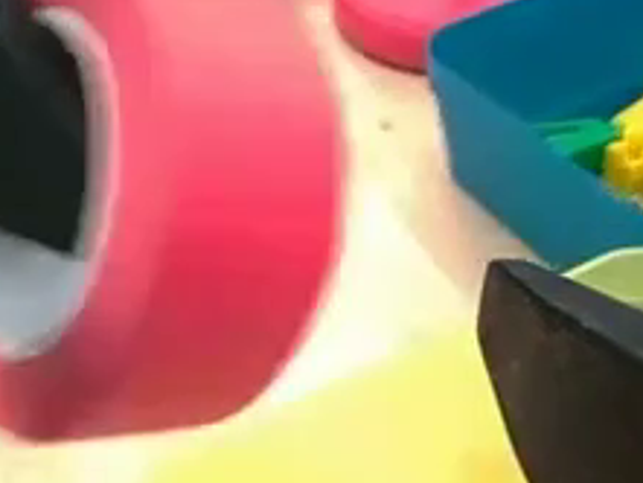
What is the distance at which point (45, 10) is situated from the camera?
10.7 centimetres

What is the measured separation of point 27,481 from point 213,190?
0.920 ft

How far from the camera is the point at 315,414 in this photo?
0.276 meters

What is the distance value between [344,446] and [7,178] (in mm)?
202

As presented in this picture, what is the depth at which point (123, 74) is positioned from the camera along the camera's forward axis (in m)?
0.097

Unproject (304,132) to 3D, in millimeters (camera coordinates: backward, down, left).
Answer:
(-101, -12, 2)

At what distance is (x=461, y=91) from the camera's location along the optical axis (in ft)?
1.271

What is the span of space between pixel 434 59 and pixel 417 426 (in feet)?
0.530

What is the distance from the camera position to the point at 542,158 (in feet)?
1.170

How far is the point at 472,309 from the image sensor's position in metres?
0.390

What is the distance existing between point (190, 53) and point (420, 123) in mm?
382

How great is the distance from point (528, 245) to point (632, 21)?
12.1 cm

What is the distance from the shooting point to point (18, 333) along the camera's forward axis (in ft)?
0.344

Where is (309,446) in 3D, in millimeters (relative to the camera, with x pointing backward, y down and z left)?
(-282, 58, 5)

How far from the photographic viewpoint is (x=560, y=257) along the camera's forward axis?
384mm

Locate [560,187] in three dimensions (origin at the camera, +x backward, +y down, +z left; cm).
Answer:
(-35.6, -2.0, -8.2)

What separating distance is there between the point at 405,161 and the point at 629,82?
0.357ft

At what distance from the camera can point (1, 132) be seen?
0.333 ft
